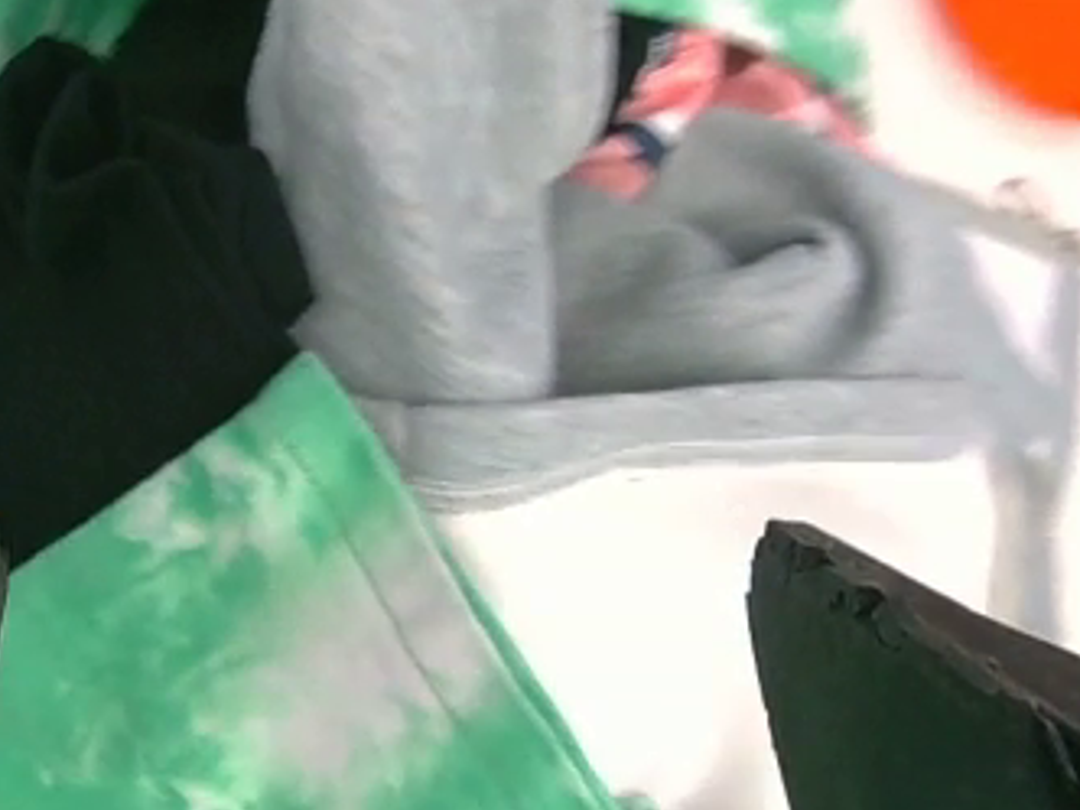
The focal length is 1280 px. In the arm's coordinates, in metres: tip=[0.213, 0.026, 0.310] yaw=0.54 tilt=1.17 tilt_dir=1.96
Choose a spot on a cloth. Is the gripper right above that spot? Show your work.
Cloth: at (121, 291)
Going straight down, the gripper lands at: (198, 621)
Error right in the picture ~ -0.017 m
Error up in the picture ~ 0.067 m
Picture right, in the arm's axes = (cos(yaw), sin(yaw)) = (cos(0.54), sin(0.54)) = (0.858, 0.514)
Picture up, in the arm's axes = (-sin(yaw), cos(yaw)) = (-0.514, 0.858)
Move = error right * picture right + error up * picture up = -0.017 * (0.858, 0.514) + 0.067 * (-0.514, 0.858) = (-0.049, 0.049) m
Goal = tip + move = (0.213, 0.026) + (-0.049, 0.049) = (0.164, 0.075) m
Distance to move = sqrt((-0.049)**2 + 0.049**2) = 0.069 m
Lined up (within 0.02 m)? 0.069 >= 0.02, so no
